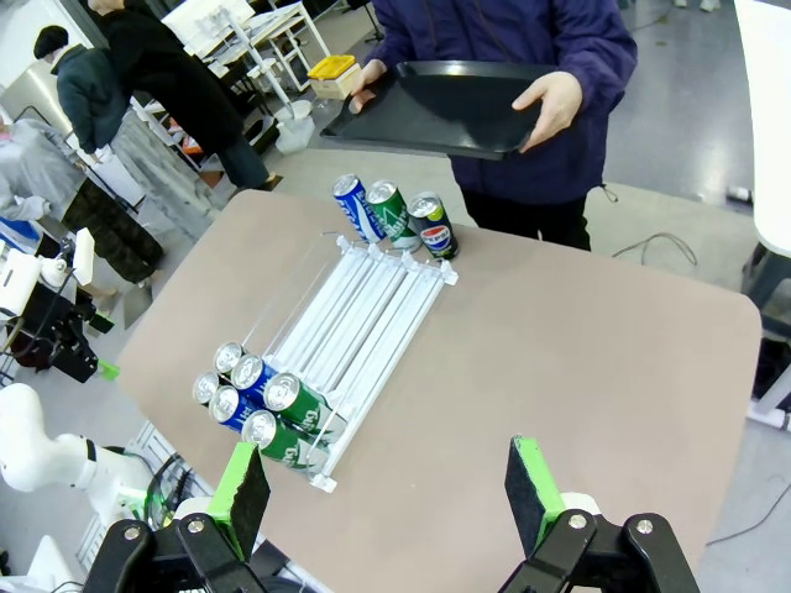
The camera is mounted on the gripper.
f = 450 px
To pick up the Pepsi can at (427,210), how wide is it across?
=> It's about 5 centimeters across.
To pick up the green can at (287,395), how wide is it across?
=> It's about 5 centimeters across.
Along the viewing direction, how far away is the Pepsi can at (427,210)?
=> Looks like 64 centimeters.
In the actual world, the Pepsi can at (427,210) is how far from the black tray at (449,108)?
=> They're about 15 centimeters apart.
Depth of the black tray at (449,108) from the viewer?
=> Estimated at 58 centimeters.
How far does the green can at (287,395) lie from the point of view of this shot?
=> Around 51 centimeters.
